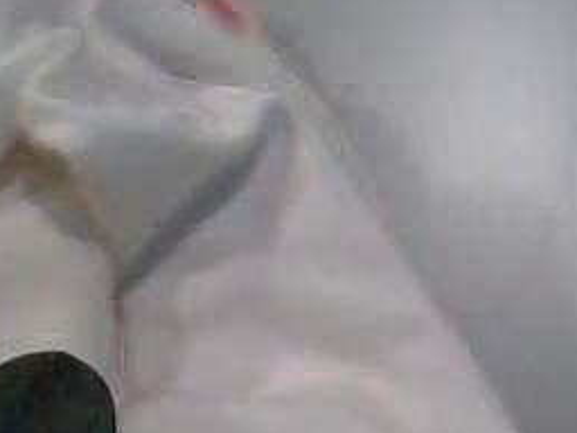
Prompt: What depth would a depth sensor at the camera report for the point at (350, 260)?
(A) 5.8 cm (B) 12.6 cm
Response: (B)

Prompt: What depth would a depth sensor at the camera report for the point at (165, 292)?
(A) 12.8 cm (B) 19.3 cm (C) 29.1 cm
Response: (A)

Prompt: What depth would a depth sensor at the camera report for the point at (264, 305)?
(A) 12.5 cm (B) 8.1 cm
Response: (A)

